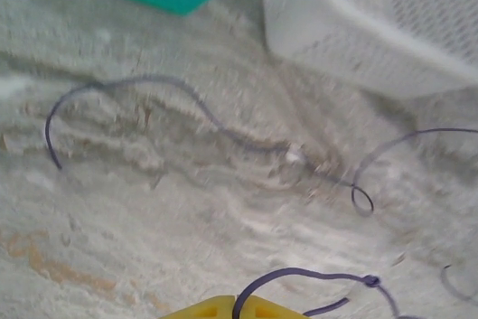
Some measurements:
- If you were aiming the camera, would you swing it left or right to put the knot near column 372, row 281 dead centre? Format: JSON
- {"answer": "right"}
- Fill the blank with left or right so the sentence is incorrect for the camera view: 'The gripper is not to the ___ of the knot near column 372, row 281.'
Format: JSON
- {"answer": "left"}
